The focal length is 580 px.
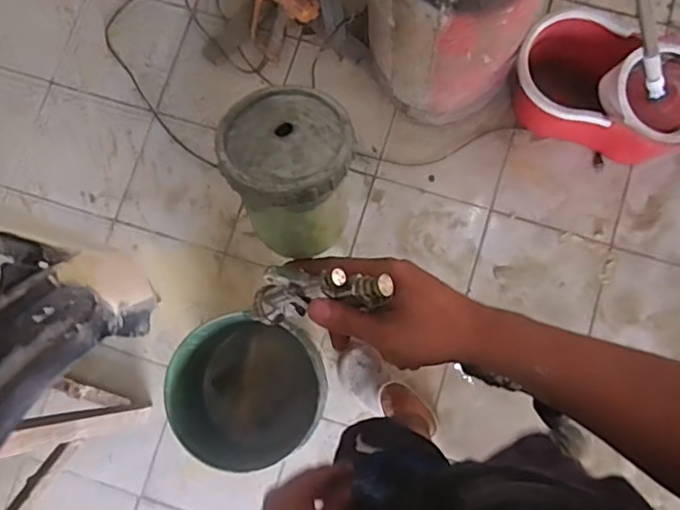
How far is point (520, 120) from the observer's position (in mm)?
1426

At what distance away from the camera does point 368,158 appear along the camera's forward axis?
1.44m

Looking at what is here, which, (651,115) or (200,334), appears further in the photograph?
(651,115)

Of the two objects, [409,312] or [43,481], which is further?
[43,481]

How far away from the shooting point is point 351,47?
1.50m

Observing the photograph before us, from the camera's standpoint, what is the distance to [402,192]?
4.679 feet

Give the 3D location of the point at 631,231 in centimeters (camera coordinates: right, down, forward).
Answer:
(71.9, -5.8, 142.1)

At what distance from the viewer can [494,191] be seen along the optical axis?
1472mm

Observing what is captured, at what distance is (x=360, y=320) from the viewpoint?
0.40 meters

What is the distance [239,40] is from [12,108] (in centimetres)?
63.4

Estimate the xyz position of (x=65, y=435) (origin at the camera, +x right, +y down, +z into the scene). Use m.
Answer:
(-0.496, 0.327, 1.056)

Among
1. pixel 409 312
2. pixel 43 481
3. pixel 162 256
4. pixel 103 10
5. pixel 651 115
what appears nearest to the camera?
pixel 409 312

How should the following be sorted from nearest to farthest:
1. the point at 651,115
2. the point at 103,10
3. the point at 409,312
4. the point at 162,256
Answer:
the point at 409,312 < the point at 651,115 < the point at 162,256 < the point at 103,10

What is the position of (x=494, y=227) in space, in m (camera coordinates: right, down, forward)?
(0.383, -0.068, 1.433)

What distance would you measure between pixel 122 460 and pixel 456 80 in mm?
1159

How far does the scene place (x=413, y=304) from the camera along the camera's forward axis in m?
0.40

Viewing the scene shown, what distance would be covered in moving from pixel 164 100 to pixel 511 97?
884 mm

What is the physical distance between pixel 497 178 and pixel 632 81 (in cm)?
37.5

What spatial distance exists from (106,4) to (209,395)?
1.10 m

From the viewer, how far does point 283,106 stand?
38.4 cm

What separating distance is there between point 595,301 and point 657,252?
203mm

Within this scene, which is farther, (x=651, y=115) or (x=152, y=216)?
(x=152, y=216)

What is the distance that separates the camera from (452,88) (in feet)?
4.36
